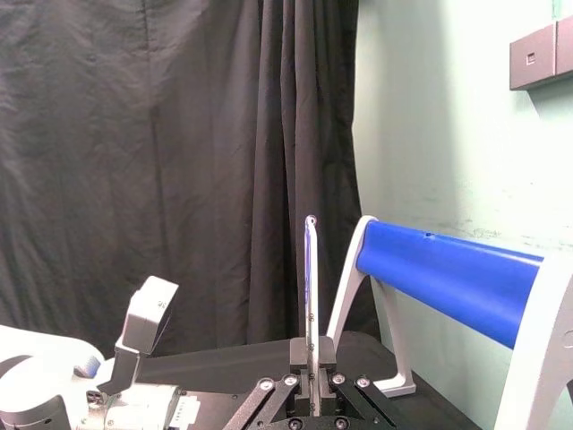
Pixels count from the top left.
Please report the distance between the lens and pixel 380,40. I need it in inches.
44.8 inches
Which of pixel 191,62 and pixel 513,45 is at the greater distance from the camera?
pixel 191,62
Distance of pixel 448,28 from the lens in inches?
33.1 inches
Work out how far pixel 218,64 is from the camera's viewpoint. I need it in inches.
45.1 inches
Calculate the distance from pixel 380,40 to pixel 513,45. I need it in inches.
22.8 inches
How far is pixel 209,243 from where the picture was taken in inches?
46.9 inches
